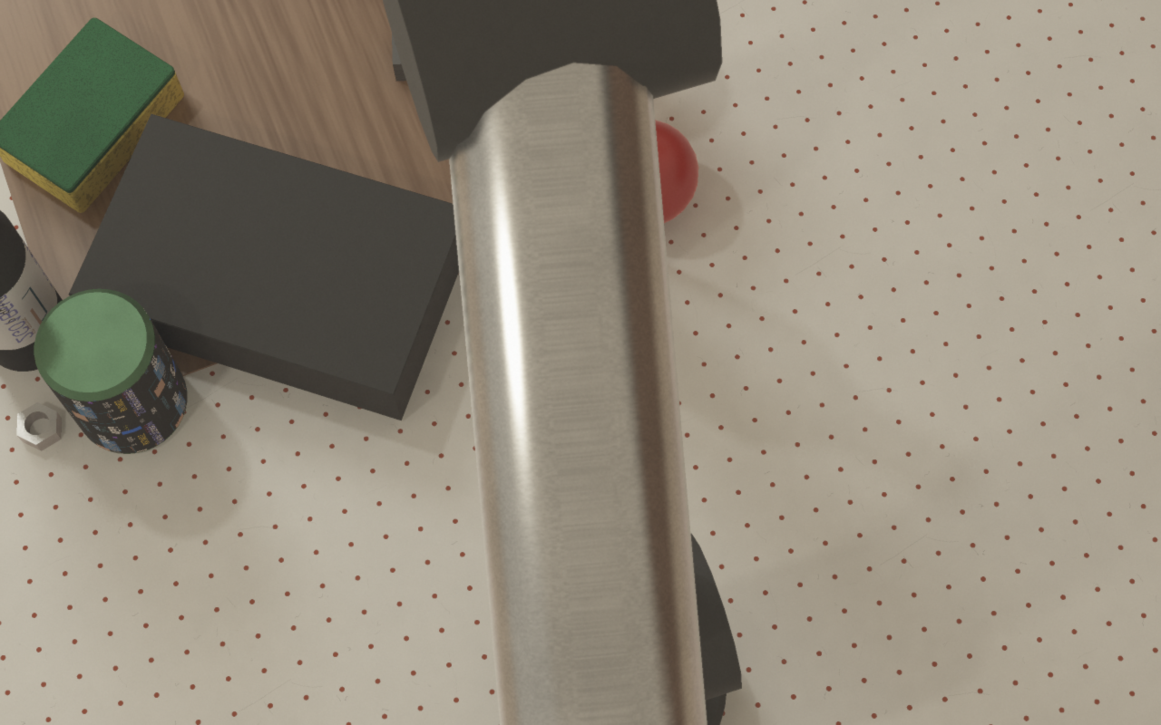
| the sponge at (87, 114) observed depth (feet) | 4.5 |
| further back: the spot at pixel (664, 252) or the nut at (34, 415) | nut at (34, 415) |
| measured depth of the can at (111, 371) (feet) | 4.0 |
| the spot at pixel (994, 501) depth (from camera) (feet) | 4.3 |
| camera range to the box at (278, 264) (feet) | 4.3 |
